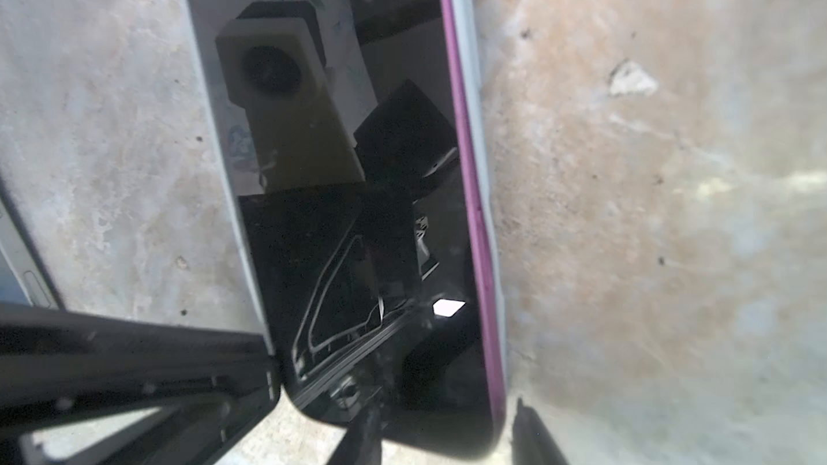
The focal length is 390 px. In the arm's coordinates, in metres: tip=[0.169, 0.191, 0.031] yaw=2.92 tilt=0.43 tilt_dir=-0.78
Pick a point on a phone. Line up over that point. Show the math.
Phone: at (412, 347)
Going straight down, the gripper lands at: (466, 379)
Error right in the picture ≈ -0.015 m
Error up in the picture ≈ 0.010 m
Picture right, in the arm's axes = (cos(yaw), sin(yaw)) = (cos(2.92), sin(2.92)) = (-0.976, 0.220)
Picture up, in the arm's axes = (-sin(yaw), cos(yaw)) = (-0.220, -0.976)
Move = error right · picture right + error up · picture up = -0.015 · (-0.976, 0.220) + 0.010 · (-0.220, -0.976) = (0.012, -0.013) m
New position = tip + move = (0.169, 0.191) + (0.012, -0.013) = (0.181, 0.178) m
Distance to move = √(0.012² + (-0.013)²) = 0.018 m
Lined up before moving (within 0.02 m)? 0.018 < 0.02, so yes
